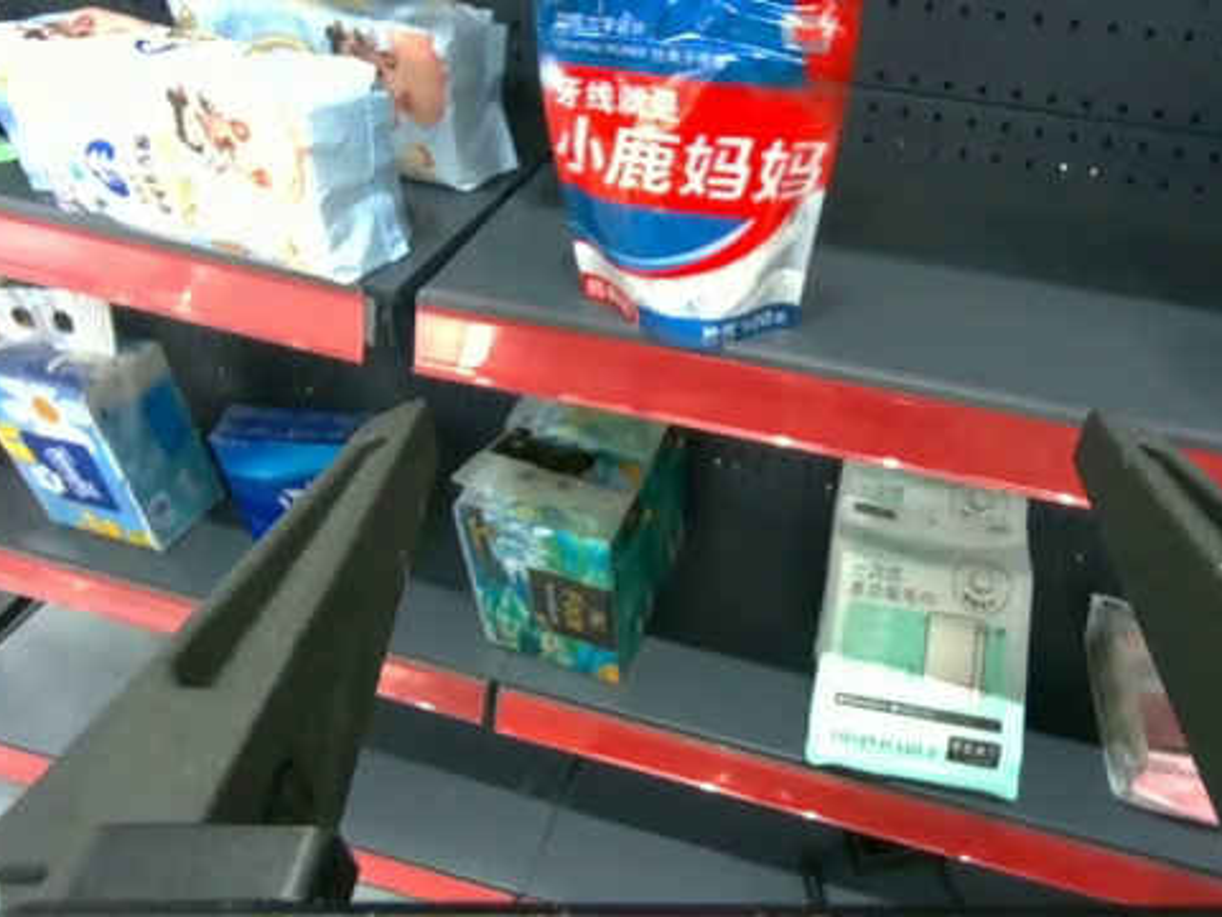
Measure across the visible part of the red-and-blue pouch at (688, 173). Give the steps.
True span ≈ 13.3 cm
Endpoints: (558, 173), (831, 173)
Apparent span = 831 - 558 = 273 px
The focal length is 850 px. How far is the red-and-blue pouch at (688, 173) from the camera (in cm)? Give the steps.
Depth = focal length * true span / apparent span = 850 * 13.3 / 273 = 41.4 cm
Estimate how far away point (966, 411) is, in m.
0.420
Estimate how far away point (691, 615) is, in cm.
78.7
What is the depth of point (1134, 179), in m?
0.595
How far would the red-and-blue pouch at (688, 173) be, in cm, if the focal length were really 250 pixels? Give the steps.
Depth = focal length * true span / apparent span = 250 * 13.3 / 273 = 12.2 cm
